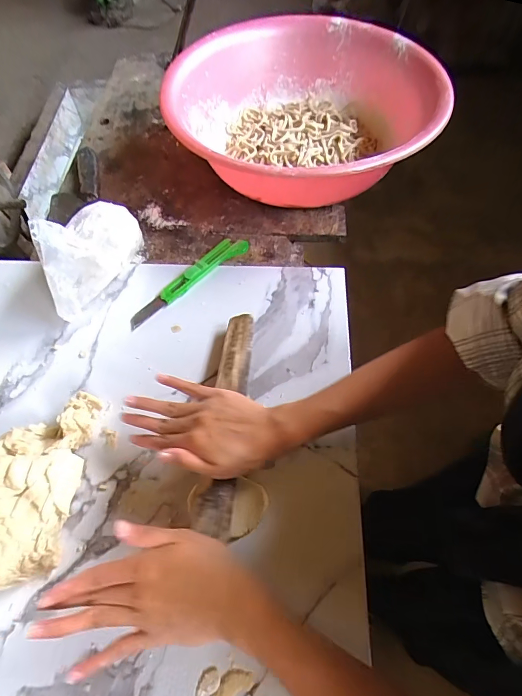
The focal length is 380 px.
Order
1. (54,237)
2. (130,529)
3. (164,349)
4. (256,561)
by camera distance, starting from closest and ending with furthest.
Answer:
(130,529) < (256,561) < (54,237) < (164,349)

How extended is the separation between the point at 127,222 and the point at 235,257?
15.1cm

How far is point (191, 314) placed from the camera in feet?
1.62

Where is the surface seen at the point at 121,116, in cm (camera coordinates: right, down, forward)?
(-27.2, -45.1, 73.8)

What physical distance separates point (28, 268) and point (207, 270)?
253 millimetres

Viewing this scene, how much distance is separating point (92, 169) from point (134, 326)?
12.64 inches

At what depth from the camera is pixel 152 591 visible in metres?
0.30

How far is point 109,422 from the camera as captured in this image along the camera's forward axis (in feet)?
1.41

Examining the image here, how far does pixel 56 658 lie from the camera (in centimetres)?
33.5

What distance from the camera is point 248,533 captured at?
37.3 centimetres

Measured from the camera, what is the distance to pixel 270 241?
0.57m

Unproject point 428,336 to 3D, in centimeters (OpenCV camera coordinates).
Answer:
(16.2, -1.1, 36.8)

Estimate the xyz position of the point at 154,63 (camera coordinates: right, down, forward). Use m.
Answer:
(-0.225, -0.600, 0.800)

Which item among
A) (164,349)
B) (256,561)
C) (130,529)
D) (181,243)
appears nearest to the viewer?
(130,529)

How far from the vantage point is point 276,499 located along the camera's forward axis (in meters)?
0.39

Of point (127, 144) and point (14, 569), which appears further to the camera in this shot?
point (127, 144)

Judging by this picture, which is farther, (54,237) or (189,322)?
(189,322)

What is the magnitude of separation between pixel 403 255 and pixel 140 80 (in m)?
1.18

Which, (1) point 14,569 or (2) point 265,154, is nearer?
(1) point 14,569

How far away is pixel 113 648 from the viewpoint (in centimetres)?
29.5

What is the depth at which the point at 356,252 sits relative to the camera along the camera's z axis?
1.51 m

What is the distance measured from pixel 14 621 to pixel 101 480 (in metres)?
0.13

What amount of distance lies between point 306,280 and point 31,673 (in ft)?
1.60
